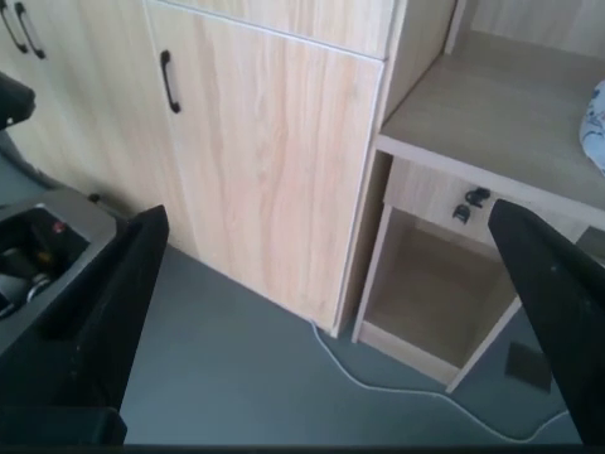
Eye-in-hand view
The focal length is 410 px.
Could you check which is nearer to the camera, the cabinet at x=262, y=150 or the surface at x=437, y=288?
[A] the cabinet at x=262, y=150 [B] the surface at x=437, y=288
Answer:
A
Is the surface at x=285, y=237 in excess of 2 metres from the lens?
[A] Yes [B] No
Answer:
B
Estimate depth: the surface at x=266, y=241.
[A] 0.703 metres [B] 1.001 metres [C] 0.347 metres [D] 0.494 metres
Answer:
B
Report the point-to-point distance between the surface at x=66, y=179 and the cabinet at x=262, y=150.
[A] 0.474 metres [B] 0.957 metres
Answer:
B
